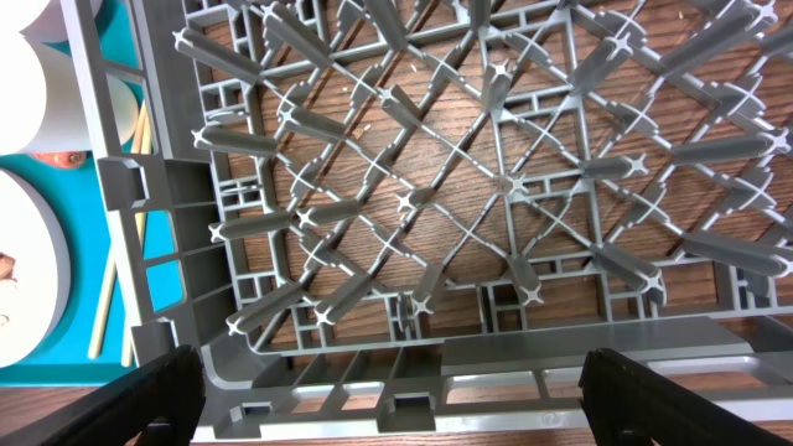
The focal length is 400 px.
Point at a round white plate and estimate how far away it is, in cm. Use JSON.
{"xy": [34, 297], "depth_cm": 35.4}
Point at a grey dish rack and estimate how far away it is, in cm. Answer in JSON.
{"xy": [392, 383], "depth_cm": 24.0}
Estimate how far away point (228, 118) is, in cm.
29.3
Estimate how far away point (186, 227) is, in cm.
27.7
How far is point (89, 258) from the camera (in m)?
0.346
